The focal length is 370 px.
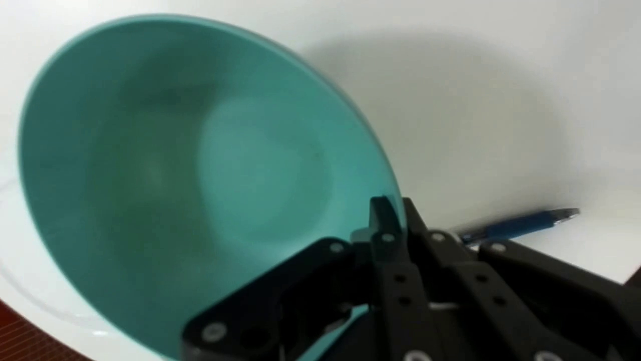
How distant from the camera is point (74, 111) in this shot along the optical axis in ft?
0.521

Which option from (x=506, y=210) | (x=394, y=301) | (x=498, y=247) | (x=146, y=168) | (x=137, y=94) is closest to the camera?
(x=394, y=301)

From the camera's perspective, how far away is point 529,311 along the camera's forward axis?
84 millimetres

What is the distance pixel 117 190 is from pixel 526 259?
0.192 metres

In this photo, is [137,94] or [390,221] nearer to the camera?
[390,221]

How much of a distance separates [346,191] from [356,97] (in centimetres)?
6.3

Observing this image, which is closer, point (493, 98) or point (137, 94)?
point (137, 94)

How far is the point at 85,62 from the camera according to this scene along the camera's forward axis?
0.141m

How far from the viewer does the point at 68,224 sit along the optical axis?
18.0 cm

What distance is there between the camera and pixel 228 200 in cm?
21.8

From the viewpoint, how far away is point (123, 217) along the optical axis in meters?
0.201

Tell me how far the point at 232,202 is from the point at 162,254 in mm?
50

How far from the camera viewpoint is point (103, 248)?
7.67 inches

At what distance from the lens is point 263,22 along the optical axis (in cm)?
21.2

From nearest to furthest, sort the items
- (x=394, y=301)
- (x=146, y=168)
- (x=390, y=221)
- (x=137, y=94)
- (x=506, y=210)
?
(x=394, y=301) → (x=390, y=221) → (x=137, y=94) → (x=146, y=168) → (x=506, y=210)

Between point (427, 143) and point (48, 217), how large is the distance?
20.5 cm

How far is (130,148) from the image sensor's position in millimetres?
191

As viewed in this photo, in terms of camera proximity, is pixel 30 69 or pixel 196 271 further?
pixel 30 69

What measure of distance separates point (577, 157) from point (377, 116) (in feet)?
0.398

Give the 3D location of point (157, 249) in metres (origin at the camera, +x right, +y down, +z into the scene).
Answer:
(-0.096, 0.039, 0.213)

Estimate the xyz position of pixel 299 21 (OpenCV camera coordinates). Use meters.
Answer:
(-0.014, -0.092, 0.209)

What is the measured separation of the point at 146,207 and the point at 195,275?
48mm

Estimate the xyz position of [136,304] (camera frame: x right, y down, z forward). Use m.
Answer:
(-0.101, 0.066, 0.199)
